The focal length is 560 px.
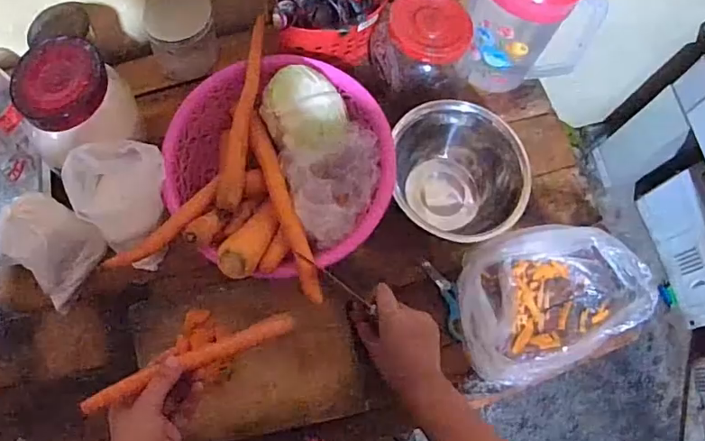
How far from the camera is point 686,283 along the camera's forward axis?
1.523 meters

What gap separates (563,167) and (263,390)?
0.520m

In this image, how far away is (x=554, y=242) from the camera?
653 mm

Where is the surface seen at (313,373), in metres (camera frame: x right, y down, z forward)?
(-0.043, 0.171, 0.610)

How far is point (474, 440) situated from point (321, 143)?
1.160 feet

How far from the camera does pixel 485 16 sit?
2.081ft

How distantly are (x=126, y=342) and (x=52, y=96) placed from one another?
305 mm

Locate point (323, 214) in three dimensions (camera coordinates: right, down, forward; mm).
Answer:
(-30, -6, 588)

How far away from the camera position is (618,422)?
4.821 feet

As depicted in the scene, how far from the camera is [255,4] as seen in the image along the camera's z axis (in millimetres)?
702

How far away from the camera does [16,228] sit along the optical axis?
0.490 meters

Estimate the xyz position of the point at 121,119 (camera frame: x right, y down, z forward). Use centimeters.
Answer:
(-25.6, -11.4, 57.7)

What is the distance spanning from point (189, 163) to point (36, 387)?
0.337 m

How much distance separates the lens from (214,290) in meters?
0.643

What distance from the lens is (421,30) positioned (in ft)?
2.103

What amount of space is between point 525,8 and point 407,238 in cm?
32.5

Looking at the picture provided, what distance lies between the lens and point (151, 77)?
0.744m
